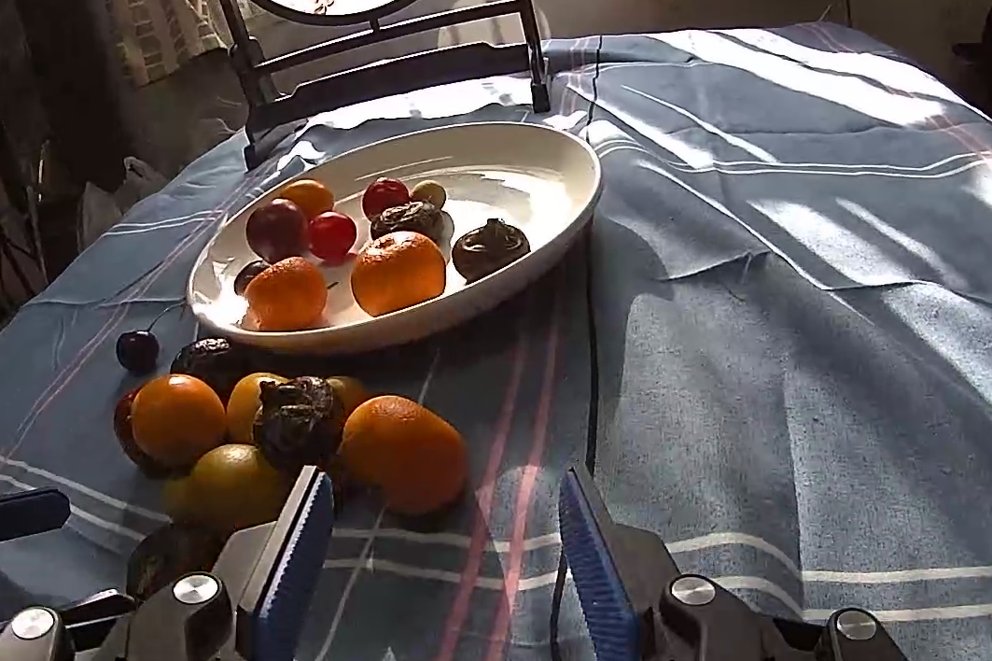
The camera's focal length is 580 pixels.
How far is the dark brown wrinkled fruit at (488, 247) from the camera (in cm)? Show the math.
Real size ≈ 3.6 cm
Endpoints: (456, 266), (519, 229)
Size in pixels = sqrt((519 - 456)^2 + (266 - 229)^2) = 73 px
Depth = focal length * real size / size in pixels = 580 * 3.6 / 73 = 28.6 cm
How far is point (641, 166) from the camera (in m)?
0.335
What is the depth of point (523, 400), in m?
0.227
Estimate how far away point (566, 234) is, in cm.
25.3
